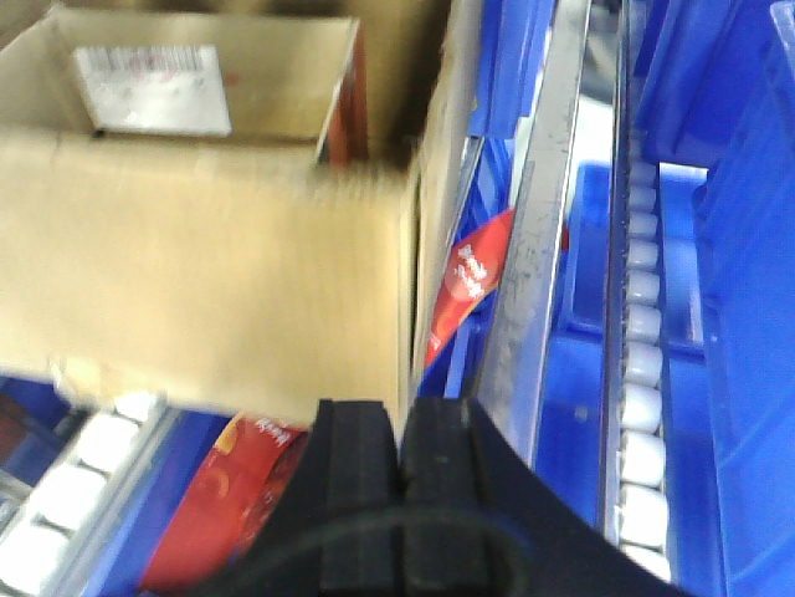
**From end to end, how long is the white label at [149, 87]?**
9.6 cm

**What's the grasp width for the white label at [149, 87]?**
5.9 cm

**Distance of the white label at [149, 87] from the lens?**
40.5 cm

